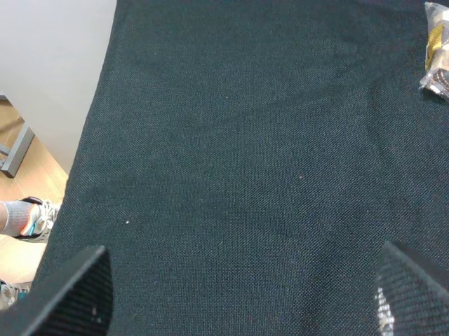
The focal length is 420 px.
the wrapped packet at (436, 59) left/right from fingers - 216 mm right
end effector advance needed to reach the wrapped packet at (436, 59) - 356 mm
